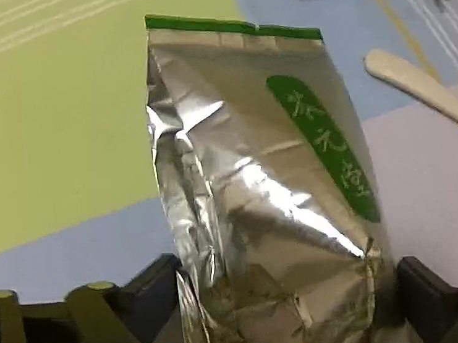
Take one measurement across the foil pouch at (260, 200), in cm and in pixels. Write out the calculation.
Real span ≈ 6.3 cm
Opposite edges: (167, 215), (372, 183)
Span in the image = √((372 − 167)² + (215 − 183)²) = 207 px
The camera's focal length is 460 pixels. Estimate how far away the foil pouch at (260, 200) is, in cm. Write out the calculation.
Distance = focal length × real span / span in the image = 460 × 6.3 / 207 = 14.0 cm
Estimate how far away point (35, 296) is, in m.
0.150
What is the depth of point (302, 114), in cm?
14.4
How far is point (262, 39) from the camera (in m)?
0.155
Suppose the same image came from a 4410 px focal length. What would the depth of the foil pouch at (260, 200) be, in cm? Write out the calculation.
Distance = focal length × real span / span in the image = 4410 × 6.3 / 207 = 134.2 cm
